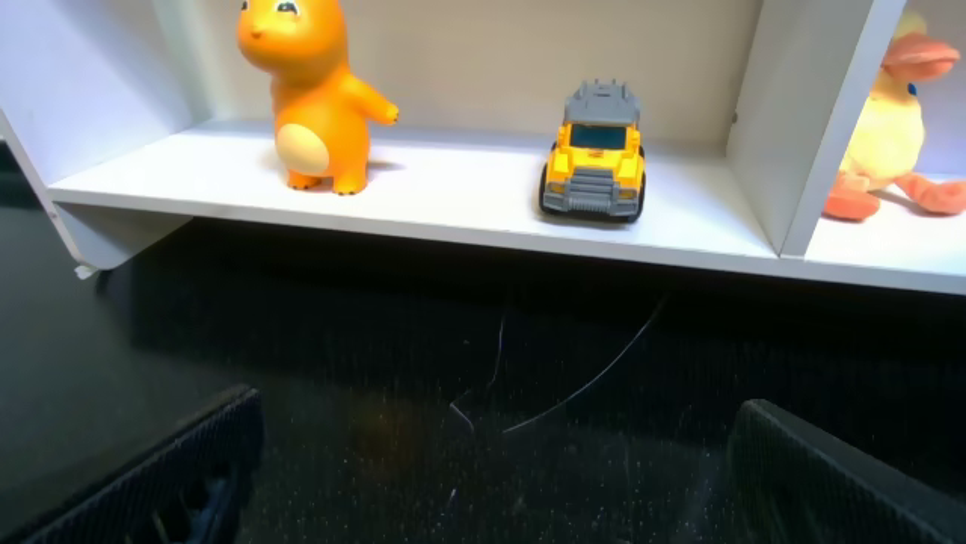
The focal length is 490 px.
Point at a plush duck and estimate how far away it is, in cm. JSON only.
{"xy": [883, 150], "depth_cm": 29.8}
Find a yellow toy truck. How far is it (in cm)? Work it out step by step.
Location: (595, 179)
Edges: (552, 145), (644, 154)
Span in the image = √((644 - 552)² + (154 - 145)²) = 92 px
Physical span ≈ 5.4 cm
Depth = focal length × physical span / span in the image = 490 × 5.4 / 92 = 28.8 cm
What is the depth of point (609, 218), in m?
0.307
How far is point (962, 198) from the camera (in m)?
0.287
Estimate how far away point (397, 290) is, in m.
0.409
